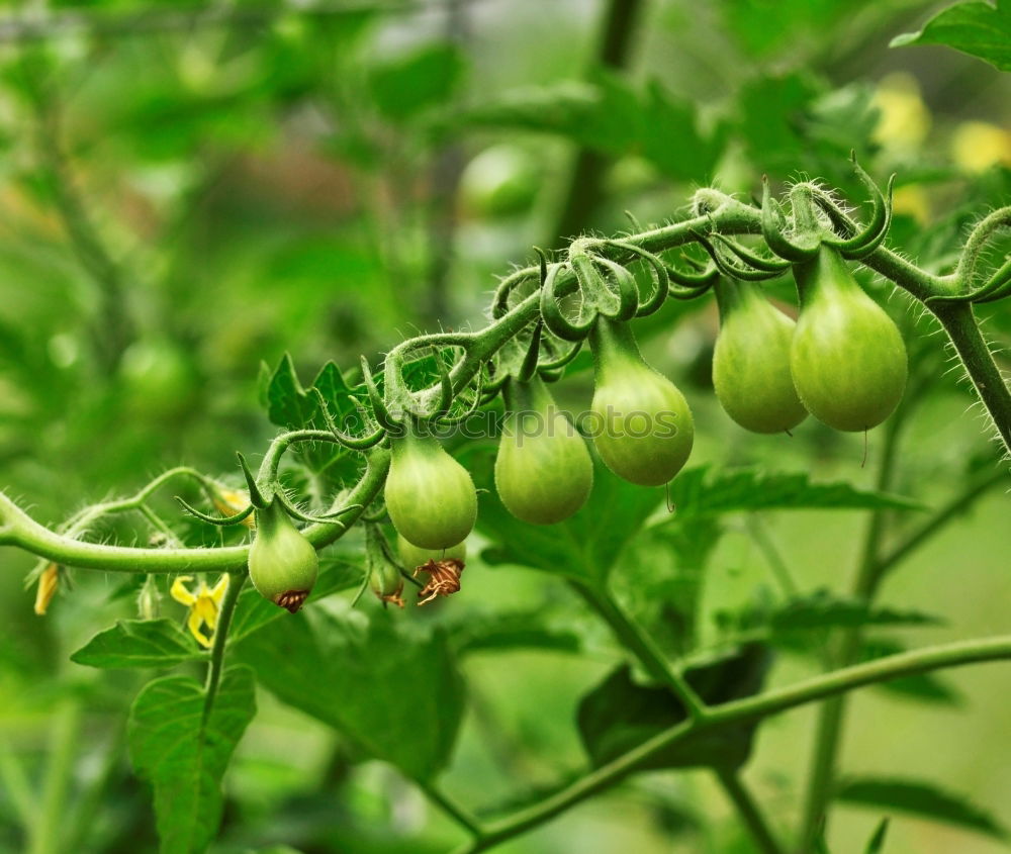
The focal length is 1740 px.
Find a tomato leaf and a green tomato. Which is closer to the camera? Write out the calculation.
Tomato leaf: at (770, 492), depth ≈ 44.3 cm
Green tomato: at (844, 349), depth ≈ 32.8 cm
Compare the depths: 32.8 < 44.3
Answer: green tomato
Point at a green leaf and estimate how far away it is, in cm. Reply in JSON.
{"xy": [609, 121], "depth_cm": 59.4}
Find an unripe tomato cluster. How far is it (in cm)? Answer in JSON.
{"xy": [623, 427], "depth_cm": 33.7}
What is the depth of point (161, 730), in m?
0.41
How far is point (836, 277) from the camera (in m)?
0.33
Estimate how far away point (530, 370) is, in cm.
34.7
